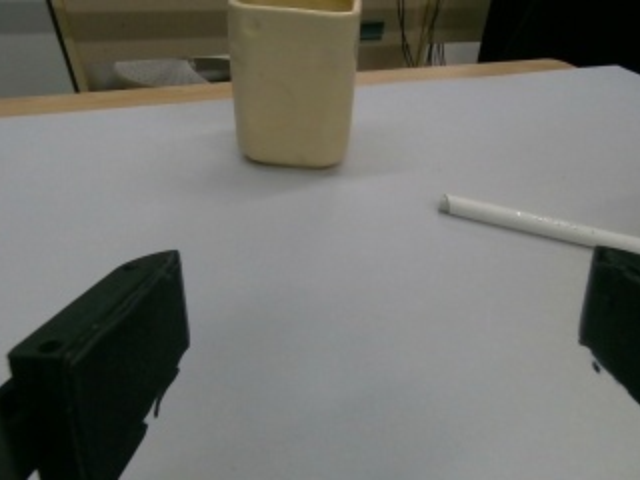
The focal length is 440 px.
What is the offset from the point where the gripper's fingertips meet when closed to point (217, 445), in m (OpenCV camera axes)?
(-0.055, 0.073, 0.058)

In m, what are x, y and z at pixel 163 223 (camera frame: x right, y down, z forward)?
(-0.097, -0.011, 0.274)

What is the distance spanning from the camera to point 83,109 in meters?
0.42

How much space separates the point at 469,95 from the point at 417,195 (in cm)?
22.4

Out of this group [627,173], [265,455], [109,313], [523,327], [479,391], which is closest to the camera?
[109,313]

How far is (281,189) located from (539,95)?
0.36 meters

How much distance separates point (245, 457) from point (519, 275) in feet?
0.60

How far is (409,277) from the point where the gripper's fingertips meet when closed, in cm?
14.1

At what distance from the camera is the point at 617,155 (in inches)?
15.10

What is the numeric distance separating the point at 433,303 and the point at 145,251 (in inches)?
6.53

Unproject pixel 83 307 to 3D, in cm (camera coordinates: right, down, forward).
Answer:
(-3.7, 1.1, 7.0)

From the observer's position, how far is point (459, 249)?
270mm

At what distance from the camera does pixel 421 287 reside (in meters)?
0.24

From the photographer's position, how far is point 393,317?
225 mm

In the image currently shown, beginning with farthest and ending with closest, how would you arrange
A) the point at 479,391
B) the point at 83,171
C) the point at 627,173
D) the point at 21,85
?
the point at 21,85, the point at 627,173, the point at 83,171, the point at 479,391

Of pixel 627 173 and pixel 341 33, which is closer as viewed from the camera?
pixel 341 33

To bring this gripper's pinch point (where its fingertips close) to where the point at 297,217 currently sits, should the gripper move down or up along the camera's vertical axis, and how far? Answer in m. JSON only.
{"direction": "up", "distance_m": 0.023}

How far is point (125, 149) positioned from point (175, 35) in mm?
1157

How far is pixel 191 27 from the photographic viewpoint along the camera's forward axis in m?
1.32

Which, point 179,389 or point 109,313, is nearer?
point 109,313

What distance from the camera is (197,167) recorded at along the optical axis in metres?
0.33

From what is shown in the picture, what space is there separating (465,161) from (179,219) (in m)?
0.23

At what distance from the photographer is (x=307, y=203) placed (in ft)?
0.98

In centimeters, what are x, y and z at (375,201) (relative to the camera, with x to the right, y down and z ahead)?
(3.9, -2.7, 30.5)

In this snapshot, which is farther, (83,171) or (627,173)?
(627,173)

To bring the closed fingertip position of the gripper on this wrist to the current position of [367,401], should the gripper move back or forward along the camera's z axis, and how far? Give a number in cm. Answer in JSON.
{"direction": "forward", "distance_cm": 7.5}

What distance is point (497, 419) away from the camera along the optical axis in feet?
0.60
